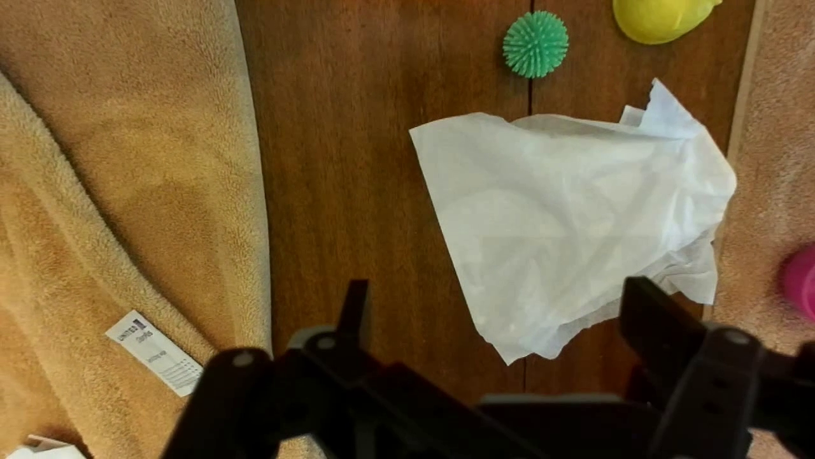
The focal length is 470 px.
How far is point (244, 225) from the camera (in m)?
0.33
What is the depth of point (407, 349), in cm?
37.9
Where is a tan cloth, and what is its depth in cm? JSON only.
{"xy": [134, 208], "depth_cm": 33.7}
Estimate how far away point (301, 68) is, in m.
0.31
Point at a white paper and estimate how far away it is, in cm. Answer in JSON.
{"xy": [581, 203], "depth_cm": 32.6}
